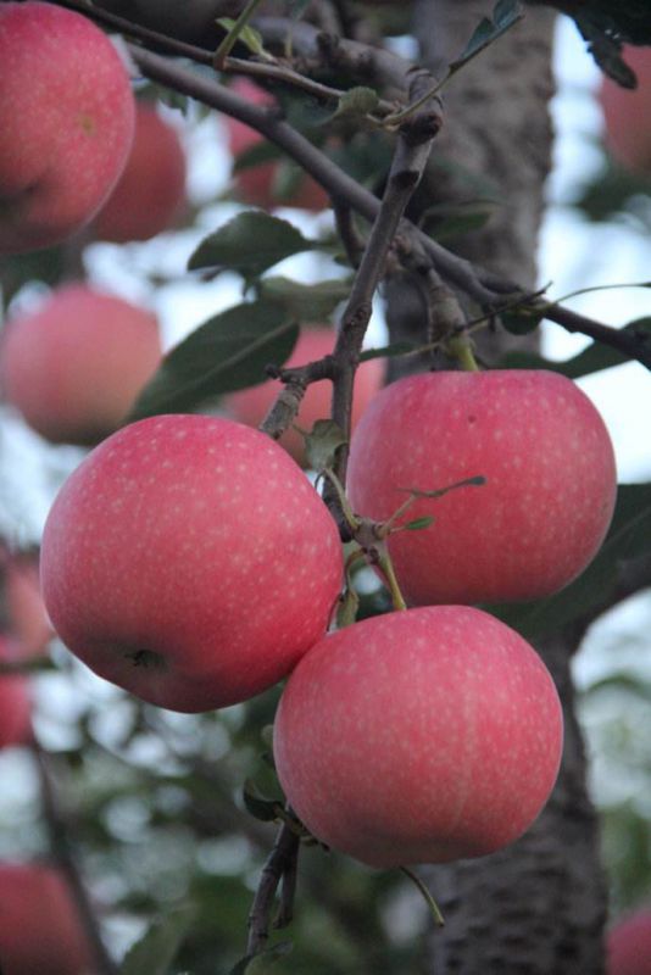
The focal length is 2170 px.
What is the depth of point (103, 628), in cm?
58.3
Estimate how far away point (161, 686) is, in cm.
60.5
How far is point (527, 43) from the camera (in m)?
0.98
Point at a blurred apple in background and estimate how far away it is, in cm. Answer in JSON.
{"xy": [313, 395], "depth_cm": 105.7}
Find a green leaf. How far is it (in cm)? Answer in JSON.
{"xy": [220, 358], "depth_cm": 76.5}
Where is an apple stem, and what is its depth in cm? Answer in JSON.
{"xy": [426, 895], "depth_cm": 61.5}
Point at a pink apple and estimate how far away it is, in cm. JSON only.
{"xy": [190, 561], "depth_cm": 57.3}
